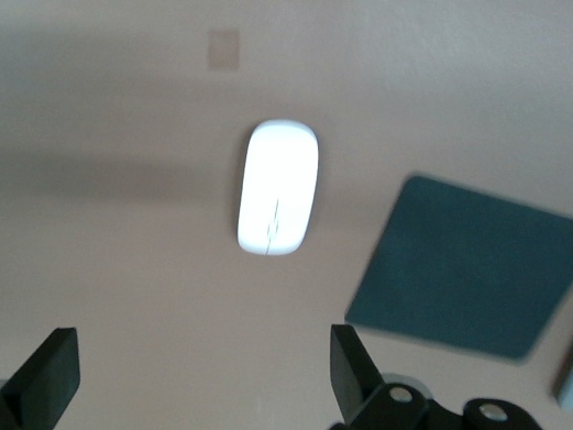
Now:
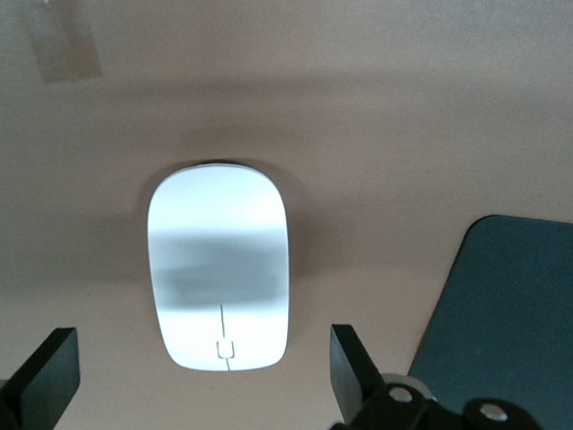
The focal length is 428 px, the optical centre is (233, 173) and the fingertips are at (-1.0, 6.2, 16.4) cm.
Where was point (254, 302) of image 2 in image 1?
[293, 204]
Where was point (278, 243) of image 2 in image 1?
[312, 173]
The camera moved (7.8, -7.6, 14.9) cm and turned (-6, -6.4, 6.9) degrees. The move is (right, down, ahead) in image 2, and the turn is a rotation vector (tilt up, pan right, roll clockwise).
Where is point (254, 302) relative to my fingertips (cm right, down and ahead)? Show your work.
In image 1: (293, 204)
Lens distortion: small
Corrected for the turn = (293, 204) rotated by (6, 6.4, -6.9) degrees = (343, 149)
Shift in y = 149 - 302 = -153 px
Pixels from centre = 149 - 173 = -24 px
Depth = (focal length × move down - pixels from centre × move ahead) / shift = (428 × (-7.6) - (-24) × 14.9) / (-153) = (-3252.8 - (-357.6)) / (-153) = -2895.2 / (-153) = 18.9 cm
Right of the camera = (x - centre x) × depth / focal length = (254 - 233) × 18.9 / 428 = 0.9 cm
Down from the camera = (y - centre y) × depth / focal length = (302 - 173) × 18.9 / 428 = 5.7 cm
Offset = (right, down, depth) - fingertips = (0.9, 5.7, 18.9) - (-1.0, 6.2, 16.4) = (1.9, -0.5, 2.5) cm
Is that point where the fingertips would close? no
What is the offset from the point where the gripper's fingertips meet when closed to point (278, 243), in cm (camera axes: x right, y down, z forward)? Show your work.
In image 1: (312, 173)
Lens distortion: small
Corrected for the turn = (312, 173) rotated by (6, 6.4, -6.9) degrees = (360, 115)
Shift in y = 115 - 243 = -128 px
Pixels from centre = 115 - 173 = -58 px
Depth = (focal length × move down - pixels from centre × move ahead) / shift = (428 × (-7.6) - (-58) × 14.9) / (-128) = (-3252.8 - (-864.2)) / (-128) = -2388.6 / (-128) = 18.7 cm
Right of the camera = (x - centre x) × depth / focal length = (278 - 233) × 18.7 / 428 = 2.0 cm
Down from the camera = (y - centre y) × depth / focal length = (243 - 173) × 18.7 / 428 = 3.1 cm
Offset = (right, down, depth) - fingertips = (2.0, 3.1, 18.7) - (-1.0, 6.2, 16.4) = (3.0, -3.1, 2.3) cm
Is that point where the fingertips would close? no
